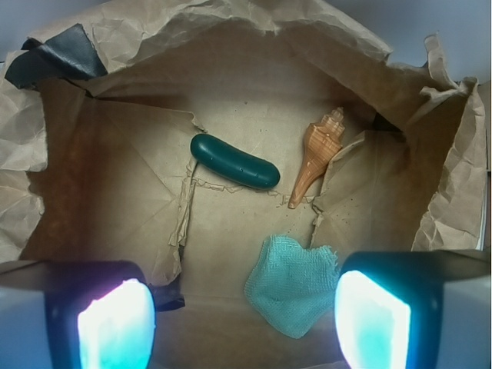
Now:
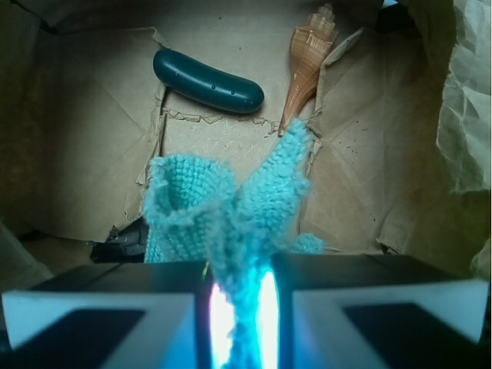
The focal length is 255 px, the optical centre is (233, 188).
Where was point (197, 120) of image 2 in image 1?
[222, 189]
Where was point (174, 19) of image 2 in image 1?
[206, 99]
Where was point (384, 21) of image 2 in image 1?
[381, 122]
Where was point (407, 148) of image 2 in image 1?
[389, 224]
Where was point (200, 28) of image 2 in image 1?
[228, 110]
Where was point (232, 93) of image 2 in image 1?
[256, 176]
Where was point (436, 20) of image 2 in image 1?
[425, 148]
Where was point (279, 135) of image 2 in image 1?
[289, 207]
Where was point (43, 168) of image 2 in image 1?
[77, 222]
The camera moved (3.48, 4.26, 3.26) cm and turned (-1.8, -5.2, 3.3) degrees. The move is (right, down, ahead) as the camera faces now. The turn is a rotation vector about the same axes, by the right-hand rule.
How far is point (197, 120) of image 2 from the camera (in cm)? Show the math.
Same point in image 1: (222, 189)
Lens distortion: small
Without the rotation = (222, 189) rotated by (1.8, 5.2, -3.3) degrees = (245, 181)
Parallax in y = 181 - 120 = 61 px
Pixels from centre = 181 - 188 = -7 px
Depth = (focal length * move down - pixels from centre * move ahead) / parallax = (255 * 4.26 - (-7) * 3.26) / 61 = (1086.3 - (-22.82)) / 61 = 1109.12 / 61 = 18.2 cm
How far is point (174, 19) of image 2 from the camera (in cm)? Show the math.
Same point in image 1: (206, 99)
Lens distortion: too large to triangulate
Depth by eye: about 17.7 cm
